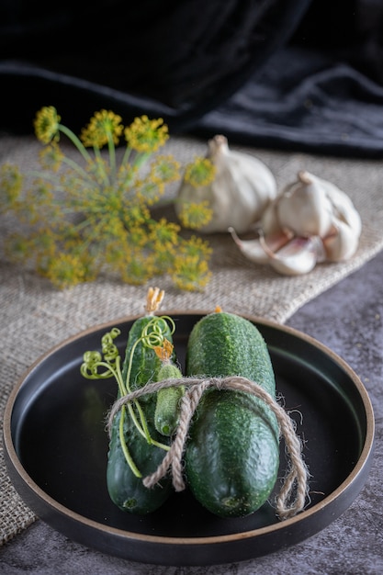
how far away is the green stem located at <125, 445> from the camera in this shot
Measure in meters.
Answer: 0.477 meters
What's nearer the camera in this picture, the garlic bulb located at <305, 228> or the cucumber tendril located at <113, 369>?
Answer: the cucumber tendril
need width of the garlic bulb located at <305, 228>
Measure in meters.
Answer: 0.052 meters
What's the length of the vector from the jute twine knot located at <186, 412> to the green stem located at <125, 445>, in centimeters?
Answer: 3.0 centimeters
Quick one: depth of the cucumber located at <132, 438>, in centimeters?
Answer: 47.9 centimeters
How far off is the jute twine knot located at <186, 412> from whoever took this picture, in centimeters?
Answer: 47.0 centimeters
